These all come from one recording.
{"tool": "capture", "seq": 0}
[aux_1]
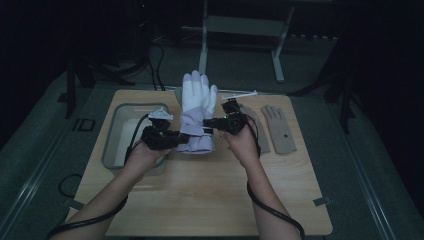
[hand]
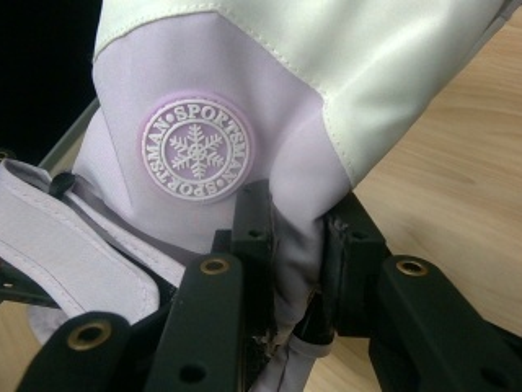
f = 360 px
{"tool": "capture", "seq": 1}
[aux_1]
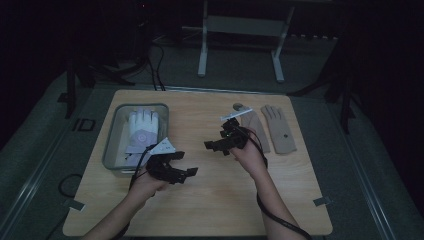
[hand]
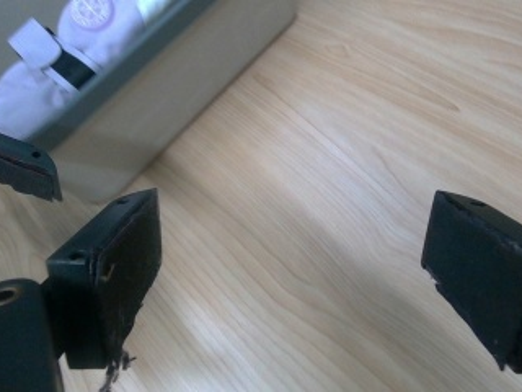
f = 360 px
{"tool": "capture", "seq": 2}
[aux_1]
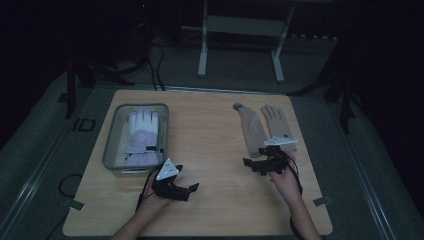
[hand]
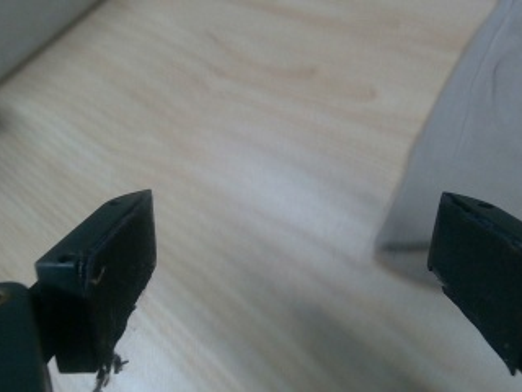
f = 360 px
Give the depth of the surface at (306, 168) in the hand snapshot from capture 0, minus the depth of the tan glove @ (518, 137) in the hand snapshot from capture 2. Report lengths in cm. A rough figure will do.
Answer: -9
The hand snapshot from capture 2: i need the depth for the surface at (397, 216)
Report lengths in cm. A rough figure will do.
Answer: 16
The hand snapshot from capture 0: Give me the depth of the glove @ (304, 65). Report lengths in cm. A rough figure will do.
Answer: 8
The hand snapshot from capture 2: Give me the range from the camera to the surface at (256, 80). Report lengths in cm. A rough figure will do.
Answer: 23
